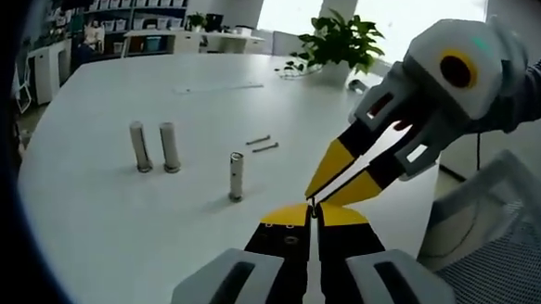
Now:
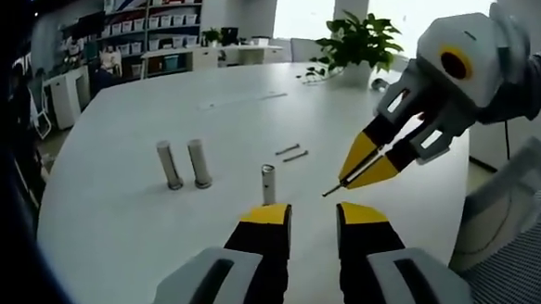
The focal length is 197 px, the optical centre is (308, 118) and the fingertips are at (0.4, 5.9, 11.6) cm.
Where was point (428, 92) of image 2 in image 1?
[413, 99]
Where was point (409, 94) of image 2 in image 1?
[393, 99]
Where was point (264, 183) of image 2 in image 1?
[231, 171]
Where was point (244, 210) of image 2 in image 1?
[212, 199]
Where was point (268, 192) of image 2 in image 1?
[235, 181]
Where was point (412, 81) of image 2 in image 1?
[397, 85]
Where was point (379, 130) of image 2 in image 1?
[356, 137]
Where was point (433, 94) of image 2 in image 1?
[420, 102]
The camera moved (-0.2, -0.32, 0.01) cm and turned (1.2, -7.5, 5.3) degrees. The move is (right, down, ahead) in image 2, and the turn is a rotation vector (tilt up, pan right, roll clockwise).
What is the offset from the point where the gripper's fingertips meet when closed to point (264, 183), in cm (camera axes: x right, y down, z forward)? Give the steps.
In image 1: (231, 171)
Lens distortion: small
With the camera's turn undone = (231, 171) rotated by (-1.2, 7.5, -5.3) degrees = (264, 179)
Parallax in y = 179 - 183 = -4 px, too small to triangulate
Depth by eye ~ 19.4 cm
Right of the camera ~ -4.7 cm
Down from the camera ~ 6.7 cm
Offset = (right, down, depth) - fingertips = (-4.7, 6.7, 19.4) - (0.4, 5.9, 11.6) = (-5.1, 0.8, 7.8) cm
Between the fingers? no
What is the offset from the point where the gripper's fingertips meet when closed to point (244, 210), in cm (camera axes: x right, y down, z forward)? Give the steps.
In image 1: (212, 199)
Lens distortion: too large to triangulate
Depth by eye ~ 20.4 cm
Right of the camera ~ -7.6 cm
Down from the camera ~ 10.8 cm
Offset = (right, down, depth) - fingertips = (-7.6, 10.8, 20.4) - (0.4, 5.9, 11.6) = (-8.0, 4.9, 8.8) cm
Between the fingers? no
